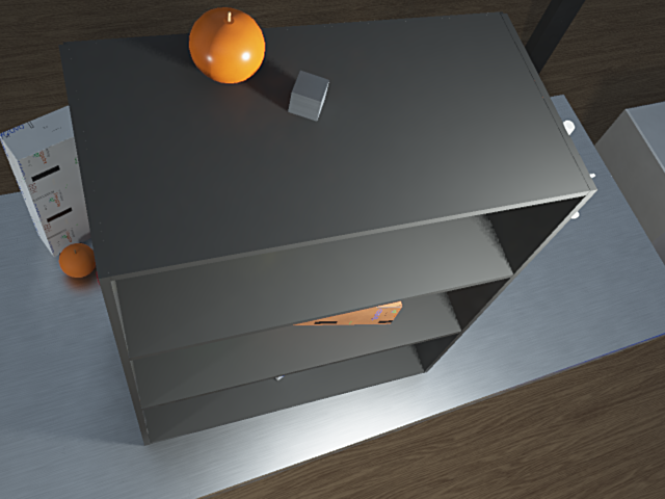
the surface at column 435, row 255 behind the block at column 308, row 96 (depth): 222 millimeters
the surface at column 76, row 203 depth from viewpoint: 1177 millimeters
estimated depth of the surface at column 81, row 405: 1155 millimeters
depth to the surface at column 19, row 163: 1012 millimeters
